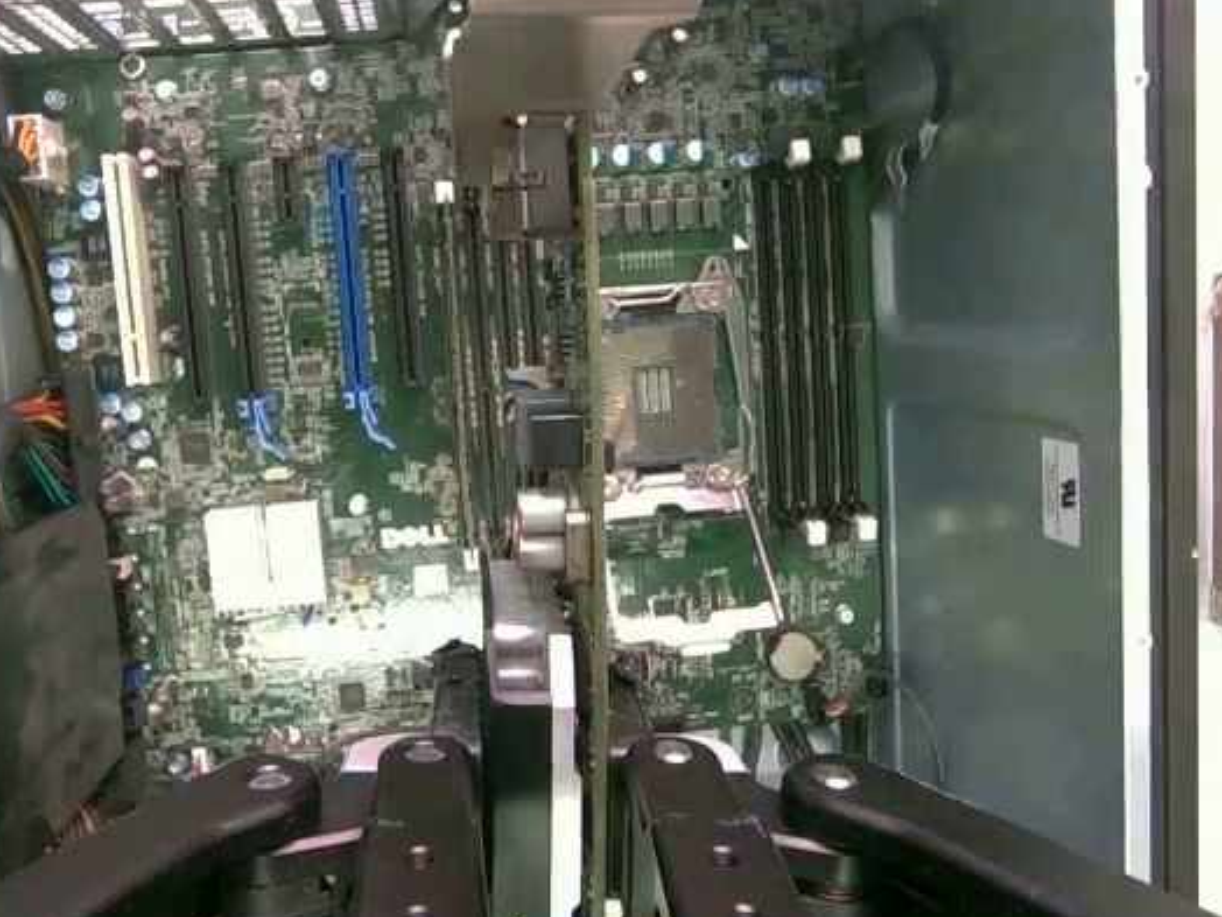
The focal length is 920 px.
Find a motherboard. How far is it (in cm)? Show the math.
Location: (264, 243)
Edge pixels: (103, 426), (871, 327)
Apparent size = √((871 − 103)² + (426 − 327)²) = 774 px
True size ≈ 30.3 cm
Depth = focal length × true size ÷ apparent size = 920 × 30.3 ÷ 774 = 36.0 cm
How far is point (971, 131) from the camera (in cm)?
29.2
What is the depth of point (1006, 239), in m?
0.276
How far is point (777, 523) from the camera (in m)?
0.364
